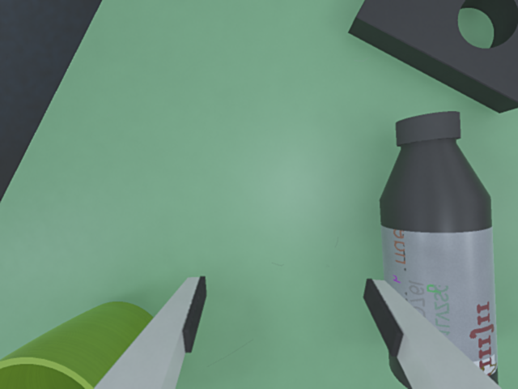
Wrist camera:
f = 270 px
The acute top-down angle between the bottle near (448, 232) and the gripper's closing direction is 85°.
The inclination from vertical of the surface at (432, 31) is 90°.
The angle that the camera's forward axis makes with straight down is 4°.
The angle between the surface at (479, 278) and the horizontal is 16°.
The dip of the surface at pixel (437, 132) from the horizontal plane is 11°.
